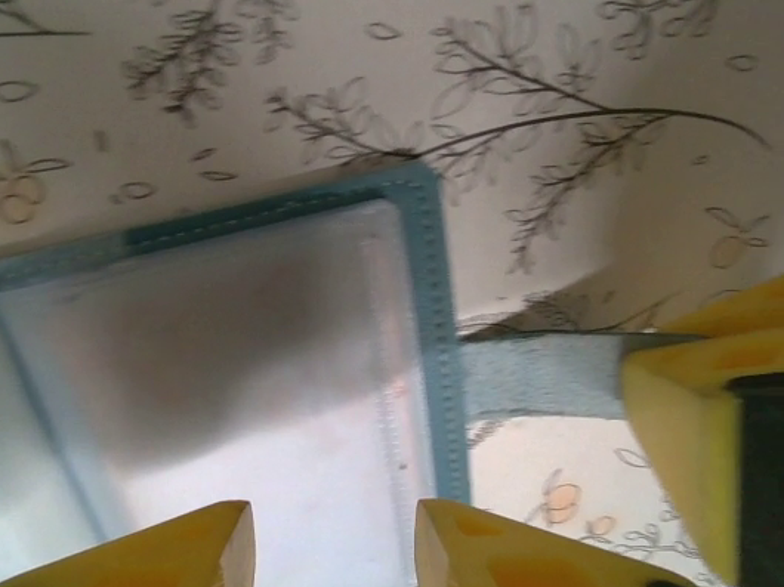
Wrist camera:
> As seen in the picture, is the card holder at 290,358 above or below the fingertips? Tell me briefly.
The card holder at 290,358 appears above the fingertips in the picture.
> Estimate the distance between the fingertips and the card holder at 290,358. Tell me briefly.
Around 3.7 cm to the card holder at 290,358.
